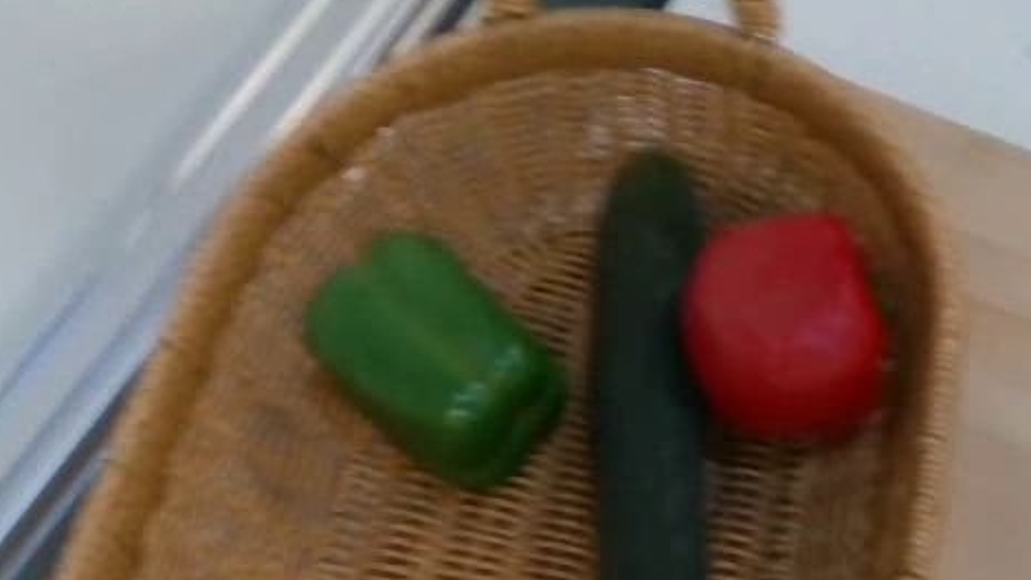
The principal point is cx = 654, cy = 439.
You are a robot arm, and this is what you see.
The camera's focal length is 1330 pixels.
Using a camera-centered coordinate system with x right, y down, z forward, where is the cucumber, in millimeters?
(-3, -14, 438)
